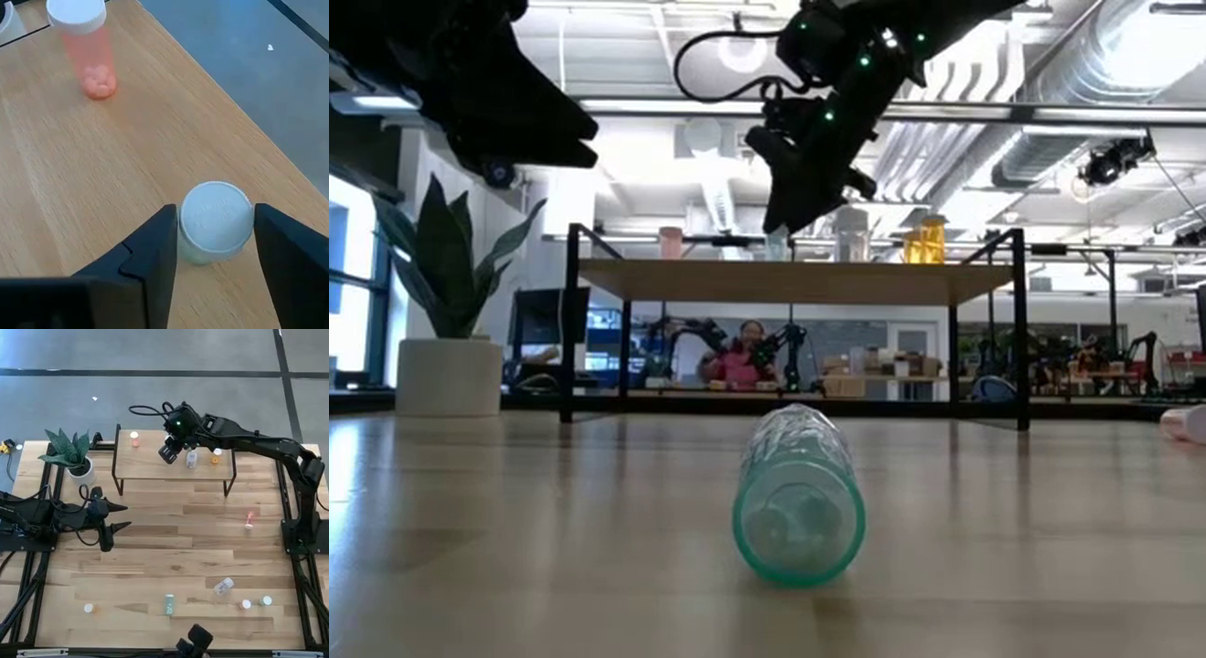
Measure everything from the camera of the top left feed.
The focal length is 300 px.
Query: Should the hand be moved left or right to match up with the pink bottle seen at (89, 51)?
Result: Easy: left.
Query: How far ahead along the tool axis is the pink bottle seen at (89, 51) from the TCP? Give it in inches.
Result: Around 2.6 in to go.
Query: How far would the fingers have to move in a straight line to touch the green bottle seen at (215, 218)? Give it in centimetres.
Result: About 1.0 cm from the green bottle seen at (215, 218).
